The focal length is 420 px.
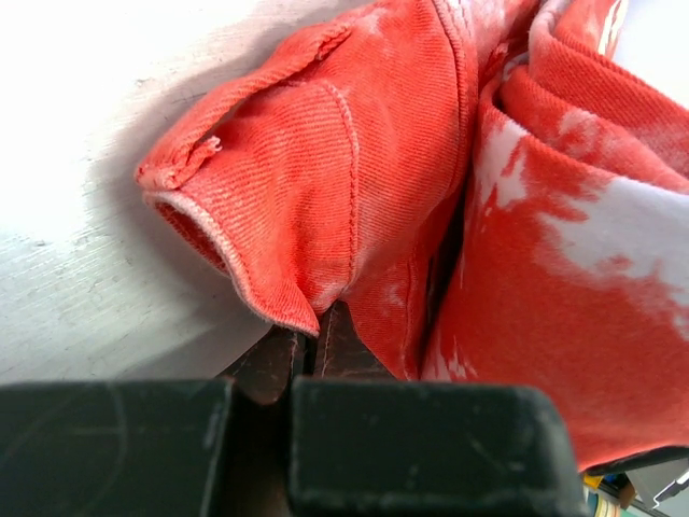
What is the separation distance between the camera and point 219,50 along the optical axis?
95 millimetres

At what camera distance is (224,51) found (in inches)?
3.80

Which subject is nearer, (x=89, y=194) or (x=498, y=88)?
(x=89, y=194)

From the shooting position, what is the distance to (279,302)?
0.103m

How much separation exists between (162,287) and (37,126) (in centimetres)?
4.4

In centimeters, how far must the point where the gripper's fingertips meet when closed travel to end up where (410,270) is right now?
3.6

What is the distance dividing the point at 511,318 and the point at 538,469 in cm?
11.4

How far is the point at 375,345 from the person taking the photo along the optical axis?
16.1 centimetres

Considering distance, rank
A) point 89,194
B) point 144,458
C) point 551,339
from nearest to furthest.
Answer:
point 144,458, point 89,194, point 551,339

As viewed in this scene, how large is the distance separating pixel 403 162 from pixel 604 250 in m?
0.059

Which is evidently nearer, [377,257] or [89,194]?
[89,194]

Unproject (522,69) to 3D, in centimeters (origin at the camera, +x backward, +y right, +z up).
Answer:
(-14.4, 6.3, 6.5)

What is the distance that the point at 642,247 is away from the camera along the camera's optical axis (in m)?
0.107

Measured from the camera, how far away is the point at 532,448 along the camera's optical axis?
3.1cm

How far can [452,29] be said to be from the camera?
12.8 cm

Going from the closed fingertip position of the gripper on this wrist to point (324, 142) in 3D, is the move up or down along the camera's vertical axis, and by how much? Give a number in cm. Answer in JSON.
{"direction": "up", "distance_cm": 4.5}

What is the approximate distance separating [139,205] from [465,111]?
102 millimetres

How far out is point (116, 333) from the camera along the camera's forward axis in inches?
3.79

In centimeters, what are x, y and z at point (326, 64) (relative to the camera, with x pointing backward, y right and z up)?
(-10.5, -0.3, 4.9)

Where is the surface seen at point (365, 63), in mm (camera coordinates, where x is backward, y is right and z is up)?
(-110, 7, 52)

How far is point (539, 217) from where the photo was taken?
12.2 cm

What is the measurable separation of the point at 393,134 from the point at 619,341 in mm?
84

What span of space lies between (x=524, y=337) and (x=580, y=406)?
0.081 feet

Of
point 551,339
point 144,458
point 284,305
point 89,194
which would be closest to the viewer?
point 144,458

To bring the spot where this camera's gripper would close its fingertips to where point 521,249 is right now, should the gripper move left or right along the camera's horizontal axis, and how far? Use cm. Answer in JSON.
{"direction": "right", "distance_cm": 6.1}

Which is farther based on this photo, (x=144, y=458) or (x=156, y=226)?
(x=156, y=226)

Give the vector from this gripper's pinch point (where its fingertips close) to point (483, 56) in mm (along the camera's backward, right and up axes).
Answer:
(-2, 57, 90)
